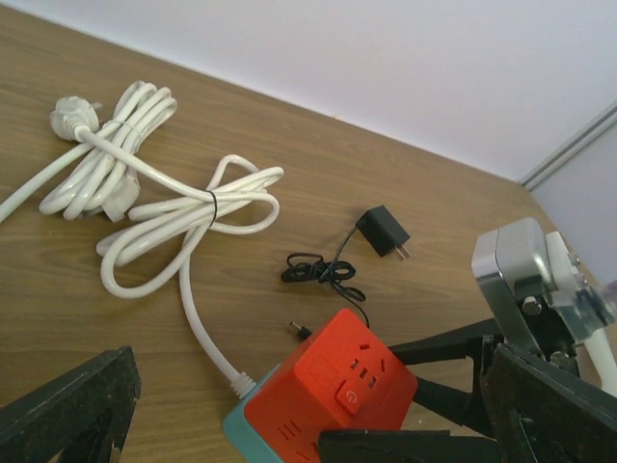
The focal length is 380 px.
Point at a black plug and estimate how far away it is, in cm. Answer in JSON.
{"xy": [378, 224], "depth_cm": 40.3}
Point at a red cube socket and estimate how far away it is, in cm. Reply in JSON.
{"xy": [341, 381], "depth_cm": 18.0}
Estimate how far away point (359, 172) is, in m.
0.504
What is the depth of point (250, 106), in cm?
47.4
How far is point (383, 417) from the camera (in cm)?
17.9
